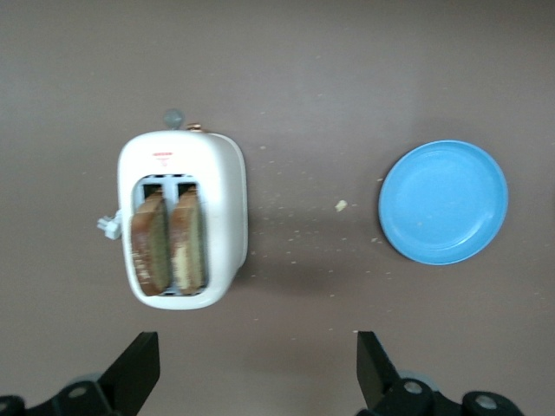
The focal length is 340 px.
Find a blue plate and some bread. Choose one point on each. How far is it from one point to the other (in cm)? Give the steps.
Blue plate: at (444, 197), depth: about 53.8 cm
Bread: at (149, 221), depth: about 35.0 cm
Difference in the image plane: about 40.2 cm
Depth difference = 53.8 - 35.0 = 18.8 cm
Straight-line distance = sqrt(difference in the image plane^2 + depth difference^2) = sqrt(40.2^2 + 18.8^2) = 44.4 cm
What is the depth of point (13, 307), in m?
0.599
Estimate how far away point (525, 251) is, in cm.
55.6
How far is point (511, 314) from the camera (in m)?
0.575
